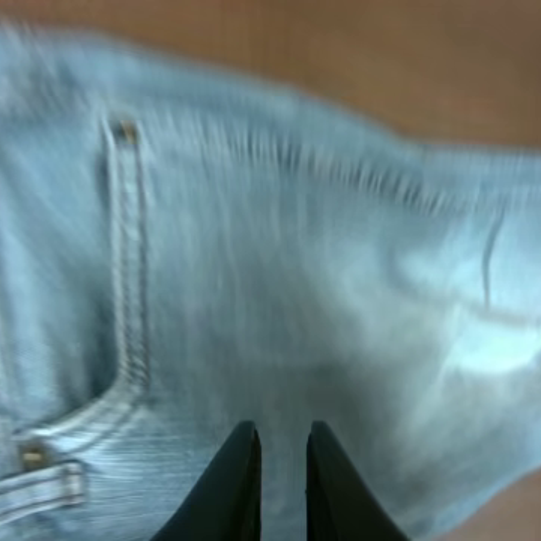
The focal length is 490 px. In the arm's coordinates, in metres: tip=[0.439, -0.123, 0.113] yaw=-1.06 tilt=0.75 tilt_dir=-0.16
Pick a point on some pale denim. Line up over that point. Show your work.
Pale denim: pixel (142, 256)
Where the gripper would land: (134, 378)
Error right in the picture ≈ 0.001 m
Error up in the picture ≈ 0.052 m
Picture right, in the arm's axes = (cos(yaw), sin(yaw)) = (cos(-1.06), sin(-1.06)) = (0.489, -0.872)
Picture up, in the arm's axes = (-sin(yaw), cos(yaw)) = (0.872, 0.489)
Move = error right × picture right + error up × picture up = 0.001 × (0.489, -0.872) + 0.052 × (0.872, 0.489) = (0.046, 0.025) m
New position = tip + move = (0.439, -0.123) + (0.046, 0.025) = (0.485, -0.098) m
Distance to move = √(0.046² + 0.025²) = 0.052 m
Lined up already (within 0.02 m)? 0.052 ≥ 0.02, so no
